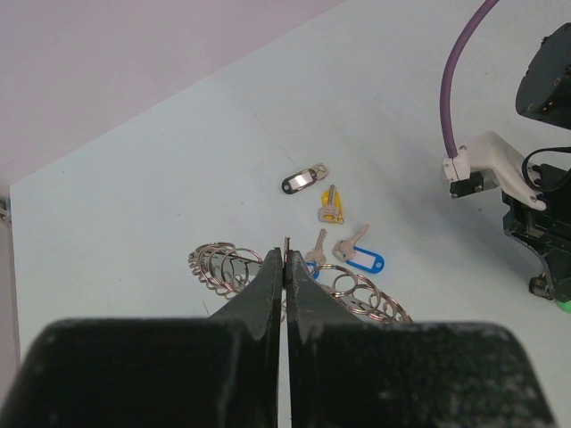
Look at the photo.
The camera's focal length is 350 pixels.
(1) For this image, is the camera closer to the black-tagged key at (303,179) or not, when compared with the blue-tagged key at (363,264)? Write 1 for yes and 0 for no.
Solution: 0
(2) Would you say the point at (468,158) or the yellow-tagged key at (331,211) is farther from the camera?
Solution: yellow-tagged key at (331,211)
(3) How far is the point at (198,177) from me, looking through this camera, in centimeters? Just the number.
Solution: 51.0
